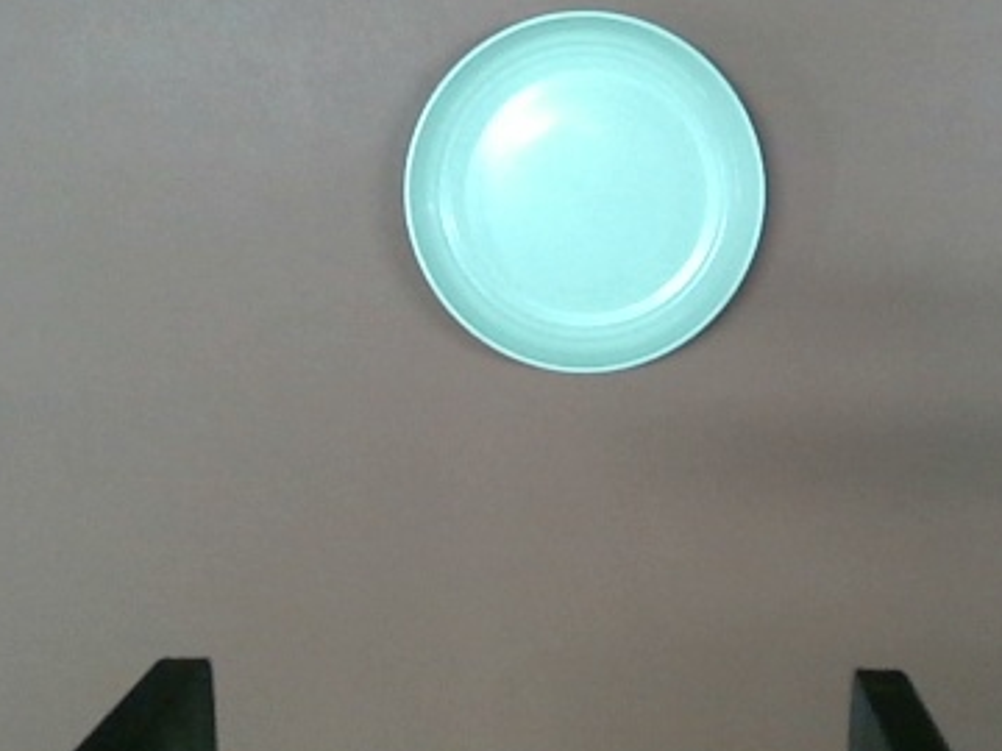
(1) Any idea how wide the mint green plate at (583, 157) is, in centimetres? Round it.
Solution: About 20 cm.
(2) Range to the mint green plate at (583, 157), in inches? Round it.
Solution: I'd estimate 24 in.
